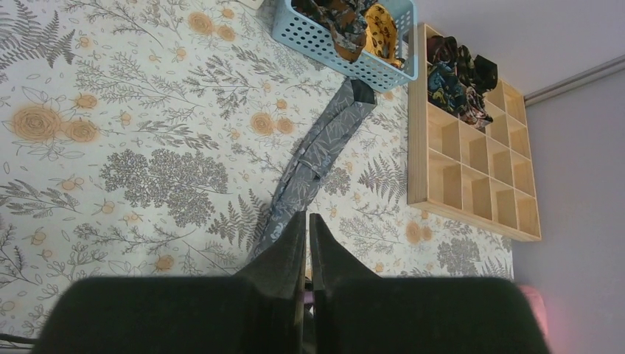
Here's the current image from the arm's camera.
Prompt: Along the direction of approach, how far does the floral cloth located at (161, 105) lie ahead of the tips?
Options: 525 mm | 1911 mm | 1002 mm | 275 mm
Response: 275 mm

Prompt: Is the gripper to the left of the floral cloth located at (161, 105) in the image?
Options: No | Yes
Response: No

